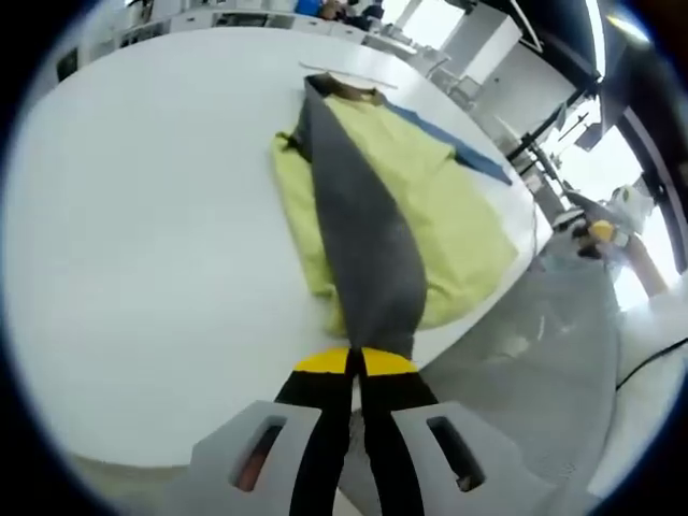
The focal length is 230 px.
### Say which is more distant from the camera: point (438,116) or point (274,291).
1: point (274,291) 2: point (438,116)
2

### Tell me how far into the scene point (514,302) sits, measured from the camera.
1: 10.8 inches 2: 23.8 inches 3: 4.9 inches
1

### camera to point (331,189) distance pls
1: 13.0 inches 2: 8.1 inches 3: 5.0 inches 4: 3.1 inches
2

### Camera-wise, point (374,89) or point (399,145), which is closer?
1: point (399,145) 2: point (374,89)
1

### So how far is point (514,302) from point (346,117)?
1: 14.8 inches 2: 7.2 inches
1

